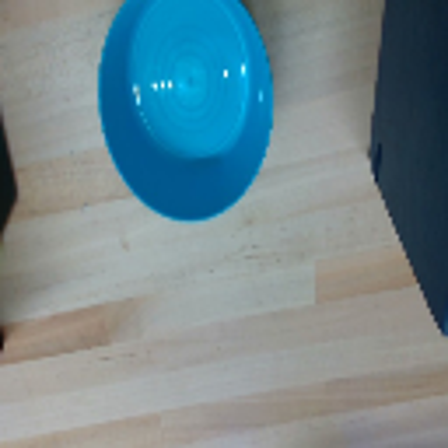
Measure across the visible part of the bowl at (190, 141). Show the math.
Actual span ~ 12.4 cm
Opposite edges: (99, 110), (271, 110)
Apparent span = 271 - 99 = 172 px
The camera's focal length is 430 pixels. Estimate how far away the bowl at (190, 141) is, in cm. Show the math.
Depth = focal length * actual span / apparent span = 430 * 12.4 / 172 = 31.0 cm
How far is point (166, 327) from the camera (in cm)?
39.8
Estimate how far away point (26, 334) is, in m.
0.394
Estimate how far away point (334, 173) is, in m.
0.355
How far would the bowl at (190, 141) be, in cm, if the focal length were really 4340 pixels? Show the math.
Depth = focal length * actual span / apparent span = 4340 * 12.4 / 172 = 312.9 cm
